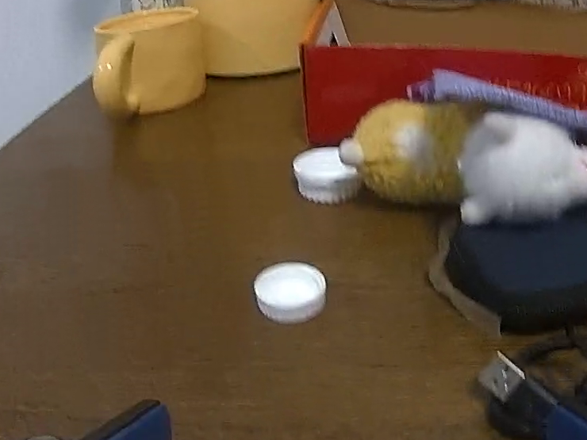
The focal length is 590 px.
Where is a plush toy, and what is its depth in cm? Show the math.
Location: (524, 171)
Opposite edges: (532, 117), (536, 220)
Span in the image = √((536 - 532)² + (220 - 117)²) = 103 px
Actual span ≈ 4.3 cm
Depth = focal length × actual span / span in the image = 590 × 4.3 / 103 = 24.6 cm
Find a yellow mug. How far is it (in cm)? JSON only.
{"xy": [150, 67], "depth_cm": 45.1}
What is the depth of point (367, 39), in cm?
57.0
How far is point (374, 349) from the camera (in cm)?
23.1
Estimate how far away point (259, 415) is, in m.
0.20
